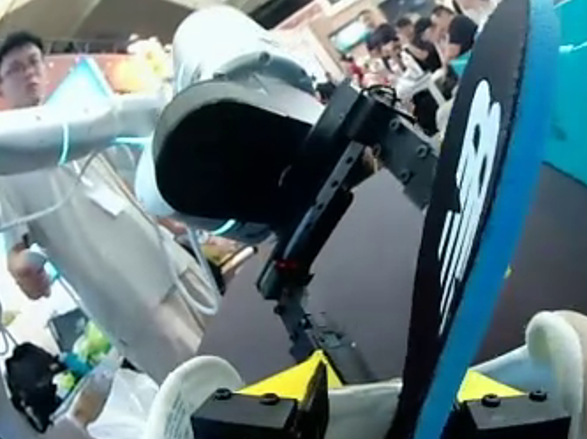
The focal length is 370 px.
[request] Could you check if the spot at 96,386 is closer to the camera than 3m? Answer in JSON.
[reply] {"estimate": true}
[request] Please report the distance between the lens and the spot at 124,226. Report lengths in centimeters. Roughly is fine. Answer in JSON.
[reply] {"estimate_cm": 97}
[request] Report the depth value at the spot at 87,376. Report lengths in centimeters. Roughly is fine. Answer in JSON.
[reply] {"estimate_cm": 172}
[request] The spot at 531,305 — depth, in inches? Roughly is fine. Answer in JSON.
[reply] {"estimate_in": 9}
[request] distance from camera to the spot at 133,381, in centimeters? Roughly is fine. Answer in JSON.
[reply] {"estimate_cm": 160}
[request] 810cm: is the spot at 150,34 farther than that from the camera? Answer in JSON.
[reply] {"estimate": false}
